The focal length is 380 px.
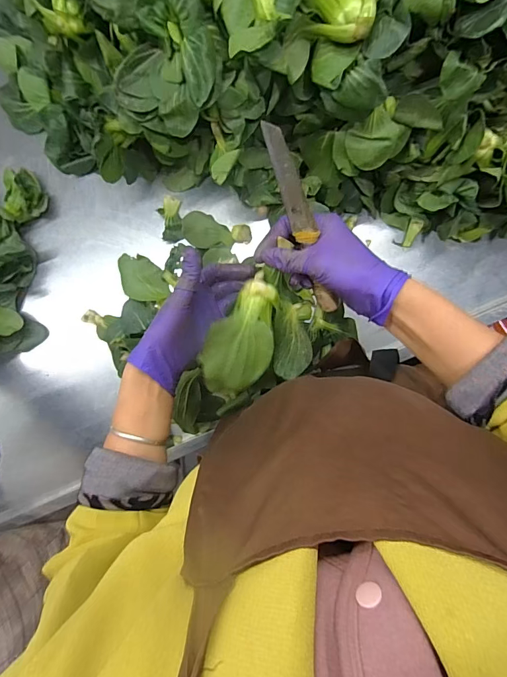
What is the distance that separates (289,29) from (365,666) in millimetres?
486

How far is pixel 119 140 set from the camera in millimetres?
528

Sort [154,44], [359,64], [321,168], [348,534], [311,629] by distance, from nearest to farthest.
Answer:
1. [311,629]
2. [348,534]
3. [359,64]
4. [154,44]
5. [321,168]

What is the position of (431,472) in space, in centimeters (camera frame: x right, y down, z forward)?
(9.8, 7.4, 21.5)

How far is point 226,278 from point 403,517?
13.03 inches

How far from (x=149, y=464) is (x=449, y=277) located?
484 mm

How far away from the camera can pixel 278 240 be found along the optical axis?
395 mm

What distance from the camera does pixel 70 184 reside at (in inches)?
24.43

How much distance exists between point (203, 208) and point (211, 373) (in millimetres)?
323

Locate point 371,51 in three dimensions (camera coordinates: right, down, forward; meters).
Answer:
(0.116, -0.283, 0.380)

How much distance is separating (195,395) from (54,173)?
436 millimetres

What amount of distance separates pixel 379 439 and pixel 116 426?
0.901ft

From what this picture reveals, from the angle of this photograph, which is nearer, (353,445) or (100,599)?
(100,599)

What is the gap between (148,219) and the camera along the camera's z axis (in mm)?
611

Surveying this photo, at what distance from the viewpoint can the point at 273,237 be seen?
39.4 centimetres

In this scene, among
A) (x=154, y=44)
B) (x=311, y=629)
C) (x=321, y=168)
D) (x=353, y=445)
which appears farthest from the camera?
(x=321, y=168)

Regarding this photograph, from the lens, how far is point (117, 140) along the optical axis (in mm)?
527

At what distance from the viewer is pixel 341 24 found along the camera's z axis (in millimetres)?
366

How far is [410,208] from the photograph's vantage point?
1.766 ft

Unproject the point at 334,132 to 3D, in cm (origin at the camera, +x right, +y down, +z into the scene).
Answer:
(9.7, -24.9, 46.3)

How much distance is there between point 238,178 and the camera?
1.791 feet

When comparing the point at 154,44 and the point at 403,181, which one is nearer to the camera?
the point at 154,44

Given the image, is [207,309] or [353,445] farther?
[207,309]
